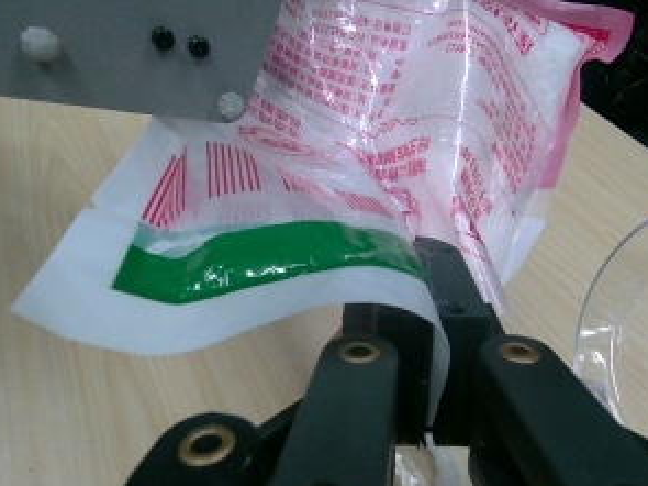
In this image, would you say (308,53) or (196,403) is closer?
(308,53)

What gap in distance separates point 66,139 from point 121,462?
0.815 feet

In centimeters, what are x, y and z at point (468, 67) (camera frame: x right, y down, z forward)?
(4.5, -5.4, 14.3)

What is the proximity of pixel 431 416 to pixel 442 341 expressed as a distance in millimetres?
14

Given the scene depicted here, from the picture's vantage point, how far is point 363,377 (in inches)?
2.65

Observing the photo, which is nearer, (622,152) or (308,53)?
(308,53)

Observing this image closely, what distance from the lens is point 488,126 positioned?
145 millimetres

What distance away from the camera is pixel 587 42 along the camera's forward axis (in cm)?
16.9

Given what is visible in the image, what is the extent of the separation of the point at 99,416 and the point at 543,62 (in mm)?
241

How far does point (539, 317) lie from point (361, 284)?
0.268 m

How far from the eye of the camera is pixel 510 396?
0.062 meters

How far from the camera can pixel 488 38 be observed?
14.7 cm

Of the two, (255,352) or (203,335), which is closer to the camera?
(203,335)

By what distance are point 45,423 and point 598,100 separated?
1.869 m

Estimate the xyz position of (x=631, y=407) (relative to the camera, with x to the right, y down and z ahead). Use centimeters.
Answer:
(18.1, 9.7, 26.3)

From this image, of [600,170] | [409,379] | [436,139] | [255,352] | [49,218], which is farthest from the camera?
[600,170]

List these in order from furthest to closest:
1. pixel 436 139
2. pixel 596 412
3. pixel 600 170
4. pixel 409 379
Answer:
pixel 600 170, pixel 436 139, pixel 409 379, pixel 596 412

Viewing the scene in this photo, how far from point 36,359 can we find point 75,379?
0.93 inches

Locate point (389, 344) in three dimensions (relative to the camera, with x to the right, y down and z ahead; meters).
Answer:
(0.010, 0.016, 0.074)

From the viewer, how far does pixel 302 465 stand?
53 mm

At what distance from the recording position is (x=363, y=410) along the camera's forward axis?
0.199 feet

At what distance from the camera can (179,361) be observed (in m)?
0.256

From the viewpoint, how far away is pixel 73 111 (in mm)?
394
